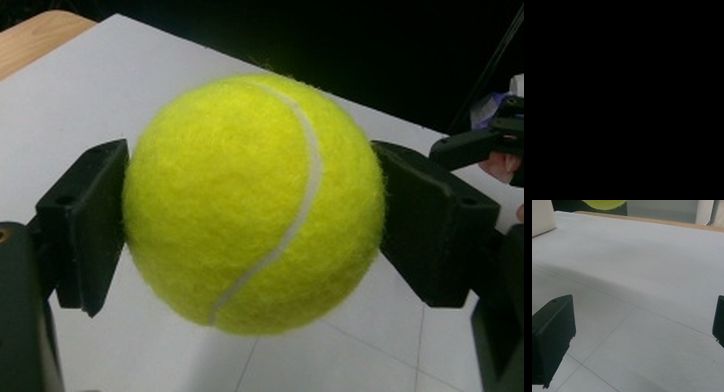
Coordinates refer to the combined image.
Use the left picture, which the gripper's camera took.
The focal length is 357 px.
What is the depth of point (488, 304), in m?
0.071
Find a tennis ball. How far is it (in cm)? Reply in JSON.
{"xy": [254, 203], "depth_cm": 7.4}
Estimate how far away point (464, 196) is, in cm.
7.5
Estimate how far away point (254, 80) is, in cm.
8.7
